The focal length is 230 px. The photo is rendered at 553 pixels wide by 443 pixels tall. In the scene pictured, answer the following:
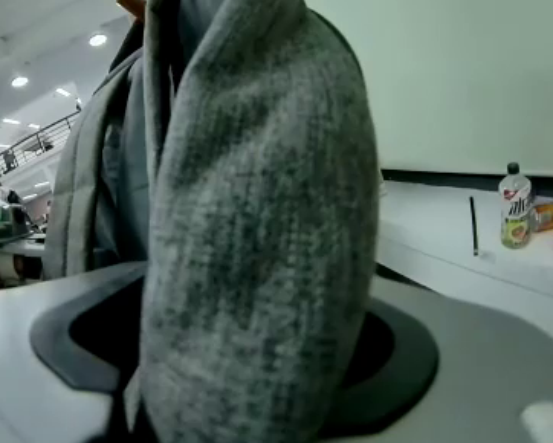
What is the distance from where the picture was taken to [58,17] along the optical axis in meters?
1.066

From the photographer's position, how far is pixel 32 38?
1.051 m

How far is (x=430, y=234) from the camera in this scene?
77.5cm

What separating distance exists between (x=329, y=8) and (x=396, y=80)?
0.426 m

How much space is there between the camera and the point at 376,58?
2.422 feet

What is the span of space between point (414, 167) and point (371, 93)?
354 millimetres

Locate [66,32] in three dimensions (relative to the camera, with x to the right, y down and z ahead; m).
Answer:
(-2.166, -1.855, 1.230)

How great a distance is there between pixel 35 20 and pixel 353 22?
2.920 meters

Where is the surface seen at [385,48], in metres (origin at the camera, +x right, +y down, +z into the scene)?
(0.438, -0.596, 0.679)

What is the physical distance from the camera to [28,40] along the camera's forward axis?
1030mm

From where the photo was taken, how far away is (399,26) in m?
0.584

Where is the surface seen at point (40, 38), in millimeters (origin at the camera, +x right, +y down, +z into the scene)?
(-2447, -1763, 1106)

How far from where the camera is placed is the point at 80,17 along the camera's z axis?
1.200 meters

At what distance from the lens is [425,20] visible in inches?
19.93

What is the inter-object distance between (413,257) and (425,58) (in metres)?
0.705

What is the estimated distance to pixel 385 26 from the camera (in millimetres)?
618
